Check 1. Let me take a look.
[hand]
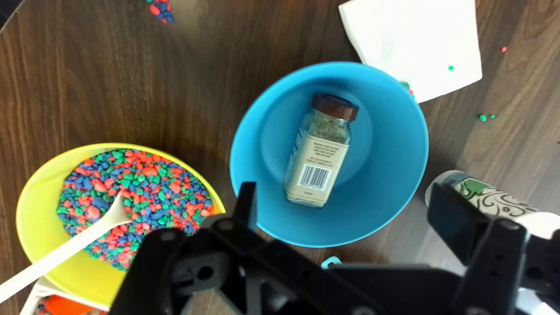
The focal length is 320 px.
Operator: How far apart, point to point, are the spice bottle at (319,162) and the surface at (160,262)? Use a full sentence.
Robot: The 3D distance between the spice bottle at (319,162) and the surface at (160,262) comes to 21.7 cm.
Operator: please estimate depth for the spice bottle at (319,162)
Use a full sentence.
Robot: The range from the camera to the spice bottle at (319,162) is 29.8 cm.
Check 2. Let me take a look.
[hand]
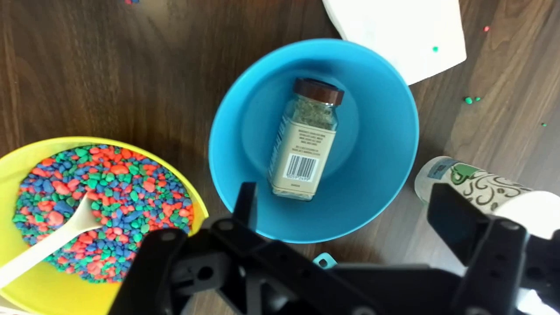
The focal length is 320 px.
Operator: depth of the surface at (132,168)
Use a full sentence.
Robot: From where the picture was taken, the surface at (132,168) is about 26.6 cm away.
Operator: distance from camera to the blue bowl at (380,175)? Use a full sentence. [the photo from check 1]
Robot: The blue bowl at (380,175) sits 33.3 cm from the camera.
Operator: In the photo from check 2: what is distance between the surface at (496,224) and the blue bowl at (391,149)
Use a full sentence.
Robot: The distance separating the surface at (496,224) and the blue bowl at (391,149) is roughly 18.5 cm.
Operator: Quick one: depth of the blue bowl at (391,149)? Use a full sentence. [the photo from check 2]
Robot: The depth of the blue bowl at (391,149) is 29.5 cm.
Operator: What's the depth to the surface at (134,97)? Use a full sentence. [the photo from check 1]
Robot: The surface at (134,97) is at a depth of 30.2 cm.
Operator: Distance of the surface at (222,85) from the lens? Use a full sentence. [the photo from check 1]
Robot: The surface at (222,85) appears at a camera distance of 30.7 cm.
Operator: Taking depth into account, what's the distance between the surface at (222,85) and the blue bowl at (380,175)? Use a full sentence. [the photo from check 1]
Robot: The segment joining the surface at (222,85) and the blue bowl at (380,175) has a length of 18.4 cm.
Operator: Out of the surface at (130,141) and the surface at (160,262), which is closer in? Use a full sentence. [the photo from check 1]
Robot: The surface at (130,141) and the surface at (160,262) differ in depth, and the closer of them is the surface at (160,262).
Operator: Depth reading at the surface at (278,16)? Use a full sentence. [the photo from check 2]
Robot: The range from the camera to the surface at (278,16) is 27.9 cm.
